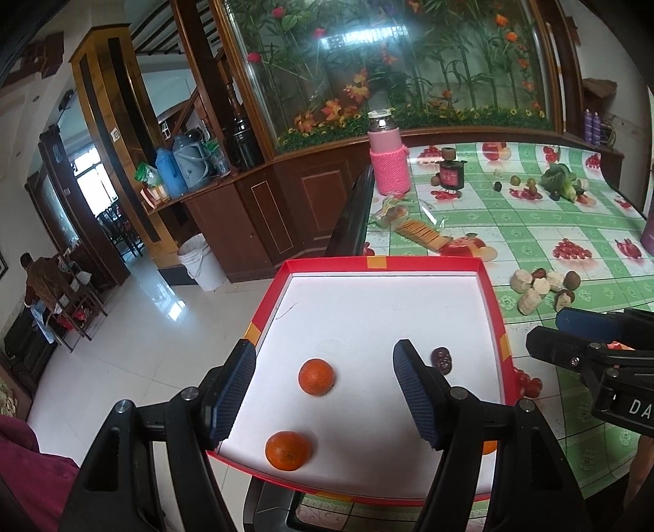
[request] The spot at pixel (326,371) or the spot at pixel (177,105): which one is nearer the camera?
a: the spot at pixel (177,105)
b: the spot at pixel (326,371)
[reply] b
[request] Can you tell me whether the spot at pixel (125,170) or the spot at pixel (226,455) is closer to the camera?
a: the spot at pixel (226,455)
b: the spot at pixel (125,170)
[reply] a
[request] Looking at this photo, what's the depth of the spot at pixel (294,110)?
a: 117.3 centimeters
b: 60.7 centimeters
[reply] a
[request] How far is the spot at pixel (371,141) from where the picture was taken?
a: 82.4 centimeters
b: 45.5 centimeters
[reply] b
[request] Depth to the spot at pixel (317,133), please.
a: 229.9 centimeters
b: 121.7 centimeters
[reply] b
